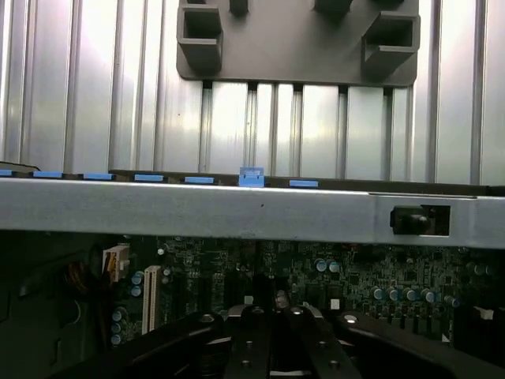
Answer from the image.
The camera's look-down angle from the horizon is 88 degrees.
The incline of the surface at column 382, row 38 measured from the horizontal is 81 degrees.
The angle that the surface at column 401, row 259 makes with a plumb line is 88 degrees.
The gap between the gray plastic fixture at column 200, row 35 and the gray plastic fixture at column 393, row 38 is 116 mm.
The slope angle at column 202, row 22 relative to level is 83 degrees.
